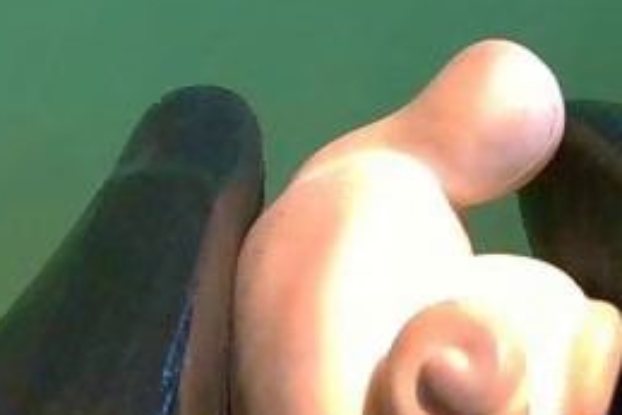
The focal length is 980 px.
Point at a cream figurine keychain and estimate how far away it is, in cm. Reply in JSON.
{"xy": [426, 327], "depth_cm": 6.9}
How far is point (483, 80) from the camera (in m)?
0.087
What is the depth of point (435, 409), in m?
0.066
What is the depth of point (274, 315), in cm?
7.6
